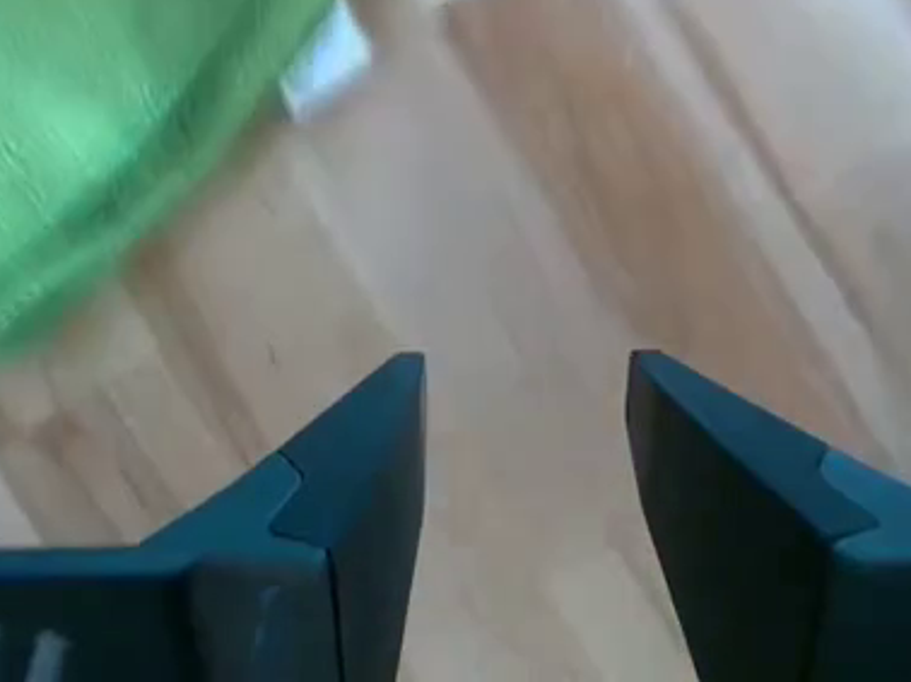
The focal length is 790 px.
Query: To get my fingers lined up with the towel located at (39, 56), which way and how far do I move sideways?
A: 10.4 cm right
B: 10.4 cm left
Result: B
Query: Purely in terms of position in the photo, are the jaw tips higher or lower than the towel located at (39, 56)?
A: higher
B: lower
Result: B
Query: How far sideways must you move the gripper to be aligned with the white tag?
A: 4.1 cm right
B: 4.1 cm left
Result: B
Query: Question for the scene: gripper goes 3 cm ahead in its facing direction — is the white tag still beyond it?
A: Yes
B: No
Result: A
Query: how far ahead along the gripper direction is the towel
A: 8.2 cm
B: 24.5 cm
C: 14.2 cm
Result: A
